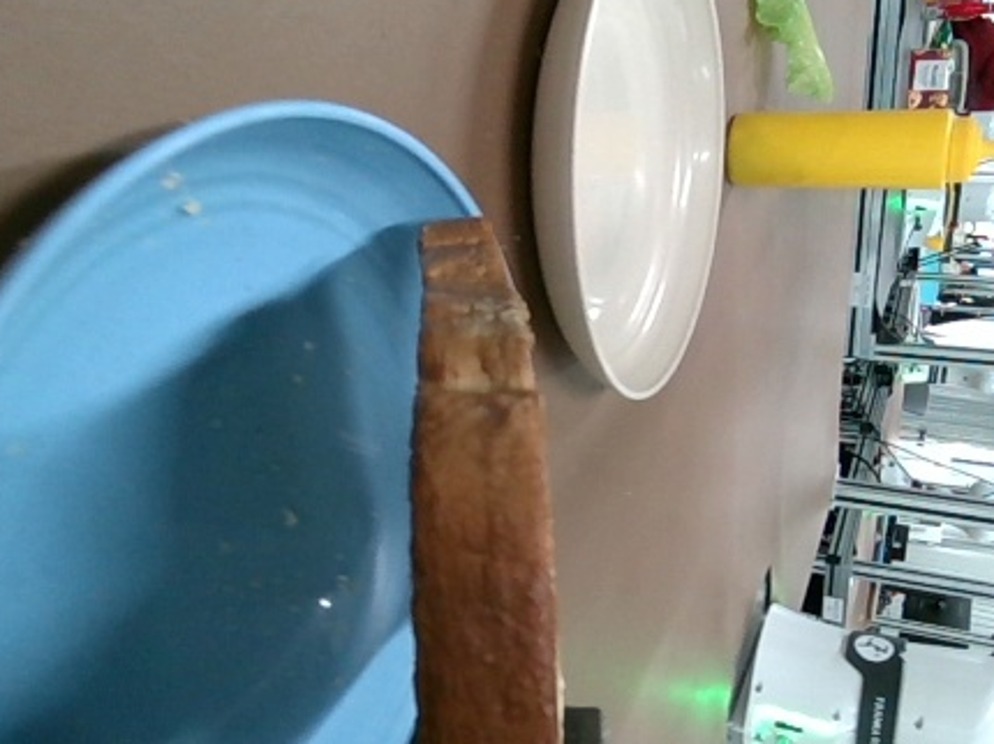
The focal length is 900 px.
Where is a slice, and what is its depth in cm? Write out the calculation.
Location: (486, 553)
Opposite edges: (414, 595), (552, 591)
Size in the image = sqrt((552 - 414)^2 + (595 - 591)^2) = 138 px
Real size ≈ 1.8 cm
Distance from the camera = focal length * real size / size in the image = 900 * 1.8 / 138 = 11.7 cm
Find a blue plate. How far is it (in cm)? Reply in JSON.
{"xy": [98, 553], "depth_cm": 16.4}
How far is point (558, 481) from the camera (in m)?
0.39
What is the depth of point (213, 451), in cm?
18.8
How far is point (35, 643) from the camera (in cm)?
15.4
